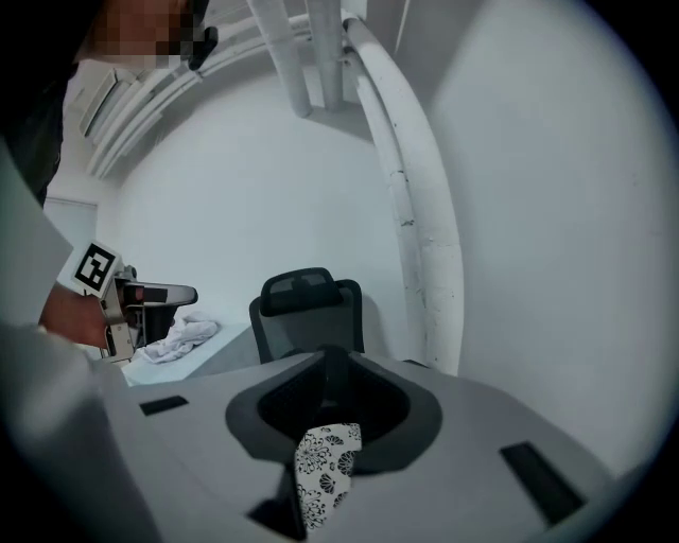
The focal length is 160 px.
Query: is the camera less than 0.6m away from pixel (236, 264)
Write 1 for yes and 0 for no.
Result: 0
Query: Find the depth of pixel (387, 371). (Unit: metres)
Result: Close to 0.075m.
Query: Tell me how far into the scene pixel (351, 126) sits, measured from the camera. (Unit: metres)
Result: It's roughly 0.718m from the lens.
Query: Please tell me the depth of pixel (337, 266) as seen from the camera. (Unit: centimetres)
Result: It's roughly 78.7cm from the lens.
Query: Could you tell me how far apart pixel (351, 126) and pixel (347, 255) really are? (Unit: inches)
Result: About 29.0in, straight-line.
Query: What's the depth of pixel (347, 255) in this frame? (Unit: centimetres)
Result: The camera is 78.2cm from pixel (347, 255).
